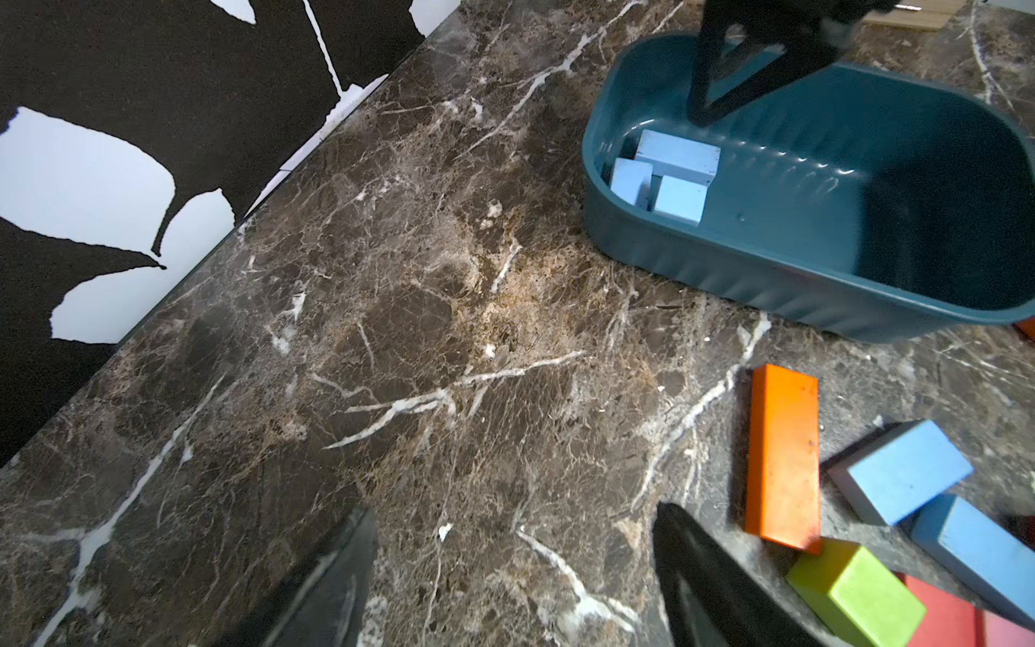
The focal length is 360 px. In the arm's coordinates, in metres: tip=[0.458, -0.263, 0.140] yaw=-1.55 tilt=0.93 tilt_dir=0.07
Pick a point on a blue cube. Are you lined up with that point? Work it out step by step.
Blue cube: pixel (681, 158)
Going straight down, the gripper lands at: (522, 511)
Error right in the image ≈ 0.126 m
Error up in the image ≈ 0.223 m
Image right, in the arm's axes = (cos(yaw), sin(yaw)) = (cos(-1.55), sin(-1.55)) = (0.021, -1.000)
Image up, in the arm's axes = (-sin(yaw), cos(yaw)) = (1.000, 0.021)
Move = error right * image right + error up * image up = 0.126 * (0.021, -1.000) + 0.223 * (1.000, 0.021) = (0.226, -0.121) m
New position = tip + move = (0.458, -0.263) + (0.226, -0.121) = (0.684, -0.384) m
Length of the move = sqrt(0.226^2 + (-0.121)^2) = 0.256 m
Lined up (within 0.02 m)? 0.256 >= 0.02, so no
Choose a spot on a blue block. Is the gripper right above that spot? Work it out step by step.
Blue block: pixel (911, 466)
Going straight down, the gripper lands at: (522, 511)
Error right in the image ≈ 0.209 m
Error up in the image ≈ 0.021 m
Image right, in the arm's axes = (cos(yaw), sin(yaw)) = (cos(-1.55), sin(-1.55)) = (0.021, -1.000)
Image up, in the arm's axes = (-sin(yaw), cos(yaw)) = (1.000, 0.021)
Move = error right * image right + error up * image up = 0.209 * (0.021, -1.000) + 0.021 * (1.000, 0.021) = (0.025, -0.209) m
New position = tip + move = (0.458, -0.263) + (0.025, -0.209) = (0.483, -0.472) m
Length of the move = sqrt(0.025^2 + (-0.209)^2) = 0.210 m
Lined up (within 0.02 m)? 0.210 >= 0.02, so no
